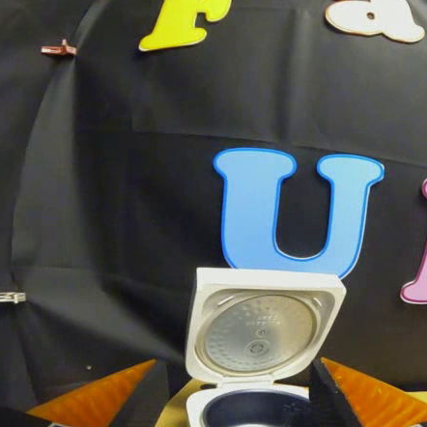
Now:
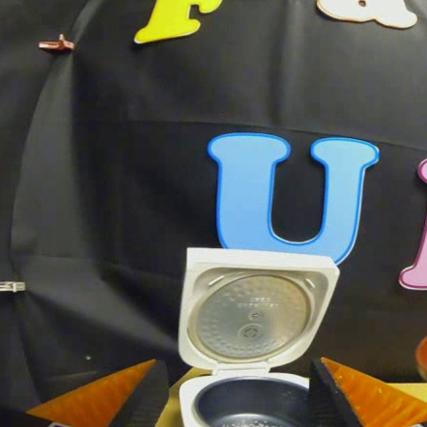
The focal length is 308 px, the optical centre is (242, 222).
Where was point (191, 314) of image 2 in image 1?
[199, 332]
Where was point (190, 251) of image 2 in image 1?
[200, 272]
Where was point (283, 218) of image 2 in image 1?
[288, 234]
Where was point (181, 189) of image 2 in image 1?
[185, 203]
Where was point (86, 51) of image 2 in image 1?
[89, 57]
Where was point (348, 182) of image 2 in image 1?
[353, 199]
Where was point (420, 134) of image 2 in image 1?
[425, 151]
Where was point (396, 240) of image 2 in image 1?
[399, 255]
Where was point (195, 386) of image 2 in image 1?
[202, 399]
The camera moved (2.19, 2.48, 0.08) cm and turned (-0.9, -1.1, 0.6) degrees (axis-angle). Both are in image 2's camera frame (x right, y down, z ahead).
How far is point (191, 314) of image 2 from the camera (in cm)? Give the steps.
Match in image 1: (199, 332)
Lens distortion: too large to triangulate
Depth ~ 42.9 cm
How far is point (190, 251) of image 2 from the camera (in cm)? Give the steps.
Match in image 1: (200, 272)
Lens distortion: too large to triangulate
Depth ~ 42.0 cm
